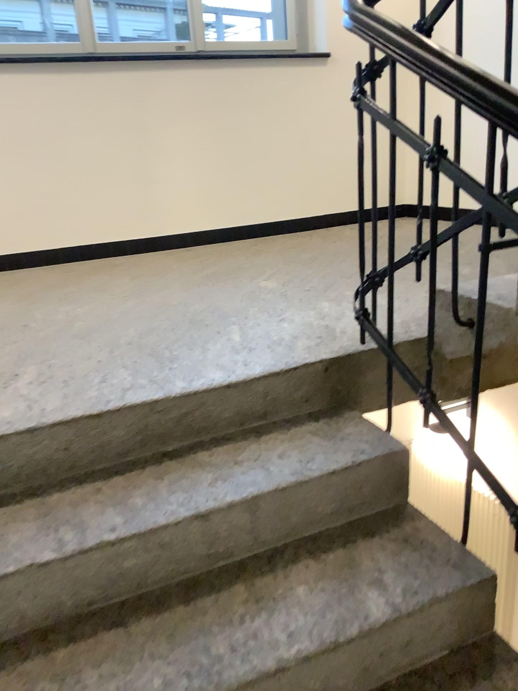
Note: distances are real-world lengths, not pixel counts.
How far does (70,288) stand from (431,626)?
2138mm

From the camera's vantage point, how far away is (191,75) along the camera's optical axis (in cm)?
339

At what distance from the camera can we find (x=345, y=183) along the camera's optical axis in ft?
13.0

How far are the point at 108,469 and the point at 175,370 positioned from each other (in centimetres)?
33

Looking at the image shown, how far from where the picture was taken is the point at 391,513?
143 centimetres

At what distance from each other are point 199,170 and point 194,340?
2.03m

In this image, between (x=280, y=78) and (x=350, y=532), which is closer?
(x=350, y=532)

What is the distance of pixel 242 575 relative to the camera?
126 centimetres

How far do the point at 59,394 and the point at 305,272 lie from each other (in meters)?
1.47

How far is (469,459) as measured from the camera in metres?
1.26

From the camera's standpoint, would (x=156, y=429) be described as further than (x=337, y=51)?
No

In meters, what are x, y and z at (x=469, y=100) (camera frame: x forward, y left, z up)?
(1.07, -0.40, 0.44)

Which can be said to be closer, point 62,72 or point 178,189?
point 62,72

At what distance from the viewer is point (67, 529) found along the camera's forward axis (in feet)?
3.91

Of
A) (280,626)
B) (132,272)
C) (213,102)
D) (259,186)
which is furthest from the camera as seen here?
(259,186)

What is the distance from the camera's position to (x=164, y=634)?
1.10 metres

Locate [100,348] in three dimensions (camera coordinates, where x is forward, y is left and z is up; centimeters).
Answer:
(183, 51, -3)

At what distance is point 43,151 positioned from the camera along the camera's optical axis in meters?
3.18

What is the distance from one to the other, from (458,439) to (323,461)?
31 cm

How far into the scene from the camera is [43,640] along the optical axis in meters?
1.12

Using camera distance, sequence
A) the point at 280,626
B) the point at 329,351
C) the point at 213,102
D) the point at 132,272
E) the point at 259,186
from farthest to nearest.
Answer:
the point at 259,186, the point at 213,102, the point at 132,272, the point at 329,351, the point at 280,626

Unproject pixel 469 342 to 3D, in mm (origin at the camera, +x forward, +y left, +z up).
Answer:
(1672, -618, -14)

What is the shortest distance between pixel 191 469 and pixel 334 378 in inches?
20.0
